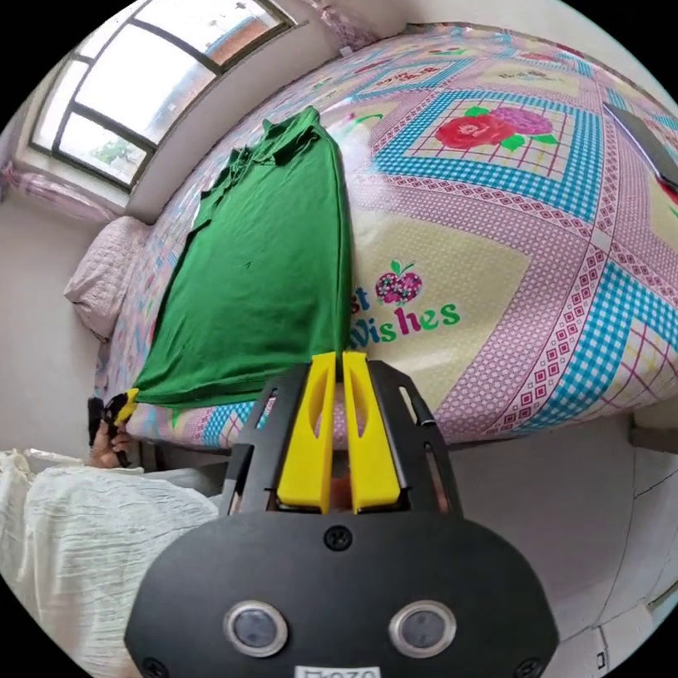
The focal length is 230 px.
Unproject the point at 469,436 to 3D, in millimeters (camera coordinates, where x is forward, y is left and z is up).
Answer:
(180, -118, -85)

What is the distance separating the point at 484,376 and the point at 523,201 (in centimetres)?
19.7

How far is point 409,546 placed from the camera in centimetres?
3.9

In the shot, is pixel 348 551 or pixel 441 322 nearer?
pixel 348 551

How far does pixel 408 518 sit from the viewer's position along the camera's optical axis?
4.5 cm

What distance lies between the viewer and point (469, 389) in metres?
0.183

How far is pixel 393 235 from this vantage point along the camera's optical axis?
0.261 m

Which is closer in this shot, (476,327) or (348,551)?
(348,551)

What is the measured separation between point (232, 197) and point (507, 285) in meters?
0.755

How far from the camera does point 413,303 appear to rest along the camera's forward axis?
0.771ft

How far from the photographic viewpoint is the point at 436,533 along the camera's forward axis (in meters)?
0.041

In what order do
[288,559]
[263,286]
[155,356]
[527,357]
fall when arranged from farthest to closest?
[155,356] → [263,286] → [527,357] → [288,559]

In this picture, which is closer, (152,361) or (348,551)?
(348,551)

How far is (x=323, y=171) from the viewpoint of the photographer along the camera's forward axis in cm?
38.4

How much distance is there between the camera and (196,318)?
49.1cm

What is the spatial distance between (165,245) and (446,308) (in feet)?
5.244

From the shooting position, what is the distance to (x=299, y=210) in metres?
0.379

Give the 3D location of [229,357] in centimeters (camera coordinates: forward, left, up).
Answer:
(38.0, 19.0, -2.8)

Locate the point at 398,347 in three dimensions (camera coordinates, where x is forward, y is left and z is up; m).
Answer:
(0.234, -0.061, -0.008)

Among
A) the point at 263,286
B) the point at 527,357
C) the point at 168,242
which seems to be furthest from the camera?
the point at 168,242

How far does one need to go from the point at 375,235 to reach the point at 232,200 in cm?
56.9

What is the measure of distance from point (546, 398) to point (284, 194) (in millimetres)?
531

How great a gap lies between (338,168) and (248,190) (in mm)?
348
